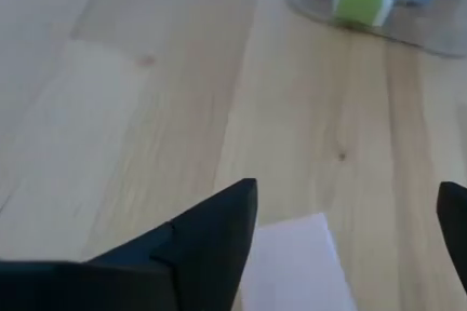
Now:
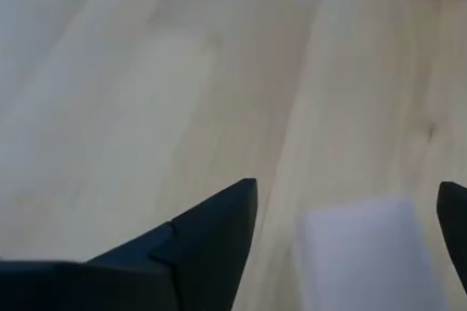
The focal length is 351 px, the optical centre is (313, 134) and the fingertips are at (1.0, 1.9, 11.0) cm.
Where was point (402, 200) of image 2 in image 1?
[319, 217]
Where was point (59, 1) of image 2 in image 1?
out of view
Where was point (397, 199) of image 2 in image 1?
[317, 219]
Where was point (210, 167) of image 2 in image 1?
[150, 182]
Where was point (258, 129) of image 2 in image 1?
[195, 147]
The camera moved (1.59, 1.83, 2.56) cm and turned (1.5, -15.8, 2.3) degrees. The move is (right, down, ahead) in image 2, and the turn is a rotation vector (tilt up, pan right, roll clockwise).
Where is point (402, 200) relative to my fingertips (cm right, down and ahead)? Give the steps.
Same point in image 1: (319, 217)
Lens distortion: small
With the camera's turn undone = (319, 217) rotated by (-1.5, 15.8, -2.3) degrees = (423, 229)
Parallax in y = 229 − 200 = 29 px
Pixels from centre = 229 − 134 = 95 px
Depth = (focal length × move down − pixels from centre × move ahead) ÷ parallax = (351 × 1.83 − 95 × 2.56) ÷ 29 = (642.33 − 243.2) ÷ 29 = 399.13 ÷ 29 = 13.8 cm
Right of the camera = (x − centre x) × depth ÷ focal length = (402 − 313) × 13.8 ÷ 351 = 3.5 cm
Down from the camera = (y − centre y) × depth ÷ focal length = (200 − 134) × 13.8 ÷ 351 = 2.6 cm
Offset = (right, down, depth) − fingertips = (3.5, 2.6, 13.8) − (1.0, 1.9, 11.0) = (2.5, 0.7, 2.8) cm
If I closed now, would that point be between the fingertips? no
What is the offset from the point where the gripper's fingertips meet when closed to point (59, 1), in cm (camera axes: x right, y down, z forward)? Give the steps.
Same point in image 1: out of view, so can't triangulate
Estimated depth ≈ 22.2 cm
Right of the camera ≈ -16.3 cm
Down from the camera ≈ -8.5 cm
Offset = (right, down, depth) − fingertips = (-16.3, -8.5, 22.2) − (1.0, 1.9, 11.0) = (-17.3, -10.4, 11.2) cm
If I closed now, would that point be between the fingertips? no
